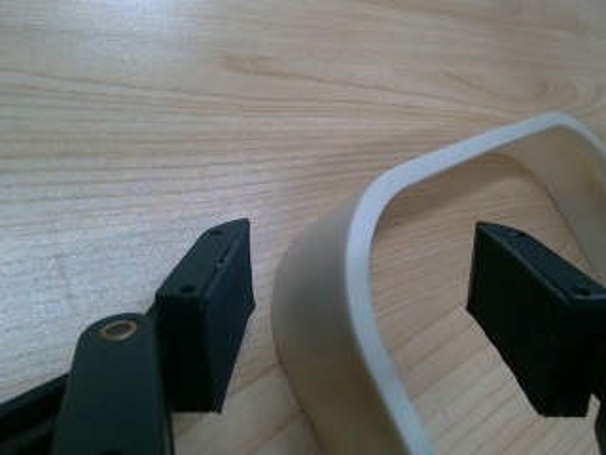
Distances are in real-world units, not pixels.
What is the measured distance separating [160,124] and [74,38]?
0.03 m

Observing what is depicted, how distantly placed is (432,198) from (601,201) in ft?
0.30

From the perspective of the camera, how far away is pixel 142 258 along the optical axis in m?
0.10

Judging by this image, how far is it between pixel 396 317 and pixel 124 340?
8.7 centimetres

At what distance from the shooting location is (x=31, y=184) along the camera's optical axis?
0.10 m

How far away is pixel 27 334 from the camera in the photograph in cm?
8.5

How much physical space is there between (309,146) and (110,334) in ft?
0.30

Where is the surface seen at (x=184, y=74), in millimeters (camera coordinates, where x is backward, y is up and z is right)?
(-125, 46, -35)

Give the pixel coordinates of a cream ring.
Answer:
(351, 285)

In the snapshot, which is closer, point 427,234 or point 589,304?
point 589,304

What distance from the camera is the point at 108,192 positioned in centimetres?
10.2

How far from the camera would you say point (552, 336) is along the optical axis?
6.6cm

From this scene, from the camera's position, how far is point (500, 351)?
83 mm

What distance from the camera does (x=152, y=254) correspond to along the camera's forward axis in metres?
0.10

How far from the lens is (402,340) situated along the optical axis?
127mm

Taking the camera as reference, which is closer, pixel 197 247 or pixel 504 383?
pixel 197 247

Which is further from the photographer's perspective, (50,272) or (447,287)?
(447,287)

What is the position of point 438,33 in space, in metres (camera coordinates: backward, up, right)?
(-0.207, 0.100, 0.070)
